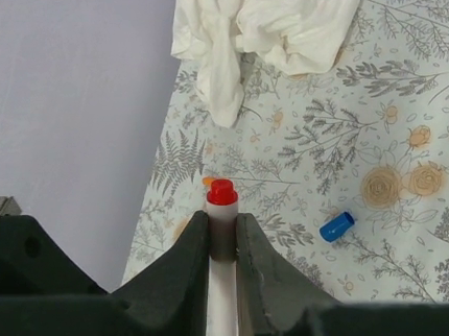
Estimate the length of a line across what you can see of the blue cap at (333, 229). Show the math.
Real size ≈ 3.3 cm
Endpoints: (322, 238), (351, 217)
Size in the image = √((351 - 322)² + (238 - 217)²) = 36 px
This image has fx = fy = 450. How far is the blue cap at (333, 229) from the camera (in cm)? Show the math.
Depth = focal length · real size / size in the image = 450 · 3.3 / 36 = 41.2 cm
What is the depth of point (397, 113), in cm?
41.0
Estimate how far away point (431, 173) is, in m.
0.375
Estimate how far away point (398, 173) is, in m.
0.397
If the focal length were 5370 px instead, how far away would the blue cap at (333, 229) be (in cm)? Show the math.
Depth = focal length · real size / size in the image = 5370 · 3.3 / 36 = 492.2 cm
